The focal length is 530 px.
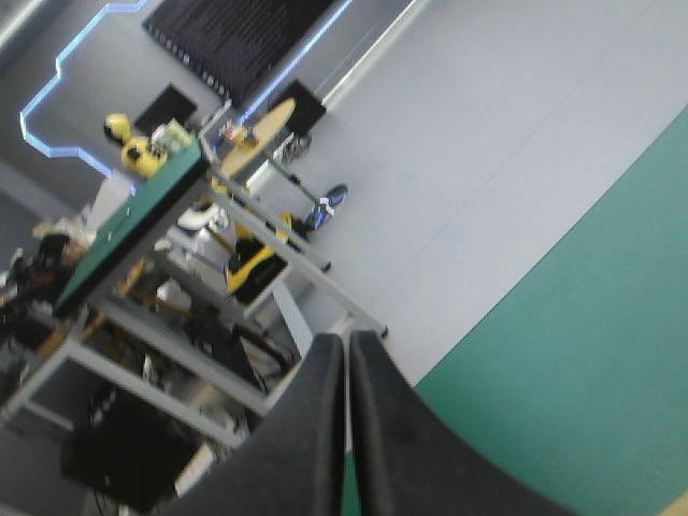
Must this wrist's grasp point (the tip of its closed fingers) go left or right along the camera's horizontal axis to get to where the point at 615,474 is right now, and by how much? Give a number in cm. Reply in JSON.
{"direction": "right", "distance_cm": 22.9}

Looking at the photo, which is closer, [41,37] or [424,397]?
[424,397]

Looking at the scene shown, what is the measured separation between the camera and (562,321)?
59.9cm

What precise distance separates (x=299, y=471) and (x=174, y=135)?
9.933 ft

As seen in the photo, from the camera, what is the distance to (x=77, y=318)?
82.50 inches

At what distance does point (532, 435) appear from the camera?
52.9cm

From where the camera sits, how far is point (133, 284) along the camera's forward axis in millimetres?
3346

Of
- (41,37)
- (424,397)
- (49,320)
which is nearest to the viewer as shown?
(424,397)

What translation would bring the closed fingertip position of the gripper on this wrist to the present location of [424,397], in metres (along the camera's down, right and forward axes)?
(0.177, 0.104, 0.551)

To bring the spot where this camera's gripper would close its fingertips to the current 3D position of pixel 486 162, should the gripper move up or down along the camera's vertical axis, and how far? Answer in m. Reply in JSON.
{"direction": "up", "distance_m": 0.400}

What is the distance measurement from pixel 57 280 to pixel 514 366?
1960 mm

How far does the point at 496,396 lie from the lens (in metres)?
0.594

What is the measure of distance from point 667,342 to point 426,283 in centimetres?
197.5

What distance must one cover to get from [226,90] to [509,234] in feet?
15.243

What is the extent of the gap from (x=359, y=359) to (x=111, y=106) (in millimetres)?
6418

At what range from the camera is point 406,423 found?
0.261ft

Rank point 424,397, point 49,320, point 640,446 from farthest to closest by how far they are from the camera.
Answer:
point 49,320
point 424,397
point 640,446

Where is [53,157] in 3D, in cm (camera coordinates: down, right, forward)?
(-80.3, -309.1, 579.5)

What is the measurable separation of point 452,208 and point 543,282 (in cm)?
214.3

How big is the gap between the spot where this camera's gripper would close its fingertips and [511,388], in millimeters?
521

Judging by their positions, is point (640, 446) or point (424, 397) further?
point (424, 397)

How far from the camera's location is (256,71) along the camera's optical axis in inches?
240.86

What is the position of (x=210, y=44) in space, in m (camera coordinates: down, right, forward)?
(-2.090, -1.443, 5.964)

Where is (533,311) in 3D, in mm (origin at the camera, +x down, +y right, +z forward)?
(96, 233, 642)

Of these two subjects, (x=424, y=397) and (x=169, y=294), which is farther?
(x=169, y=294)

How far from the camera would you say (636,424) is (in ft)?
1.530

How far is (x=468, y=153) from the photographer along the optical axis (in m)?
3.065
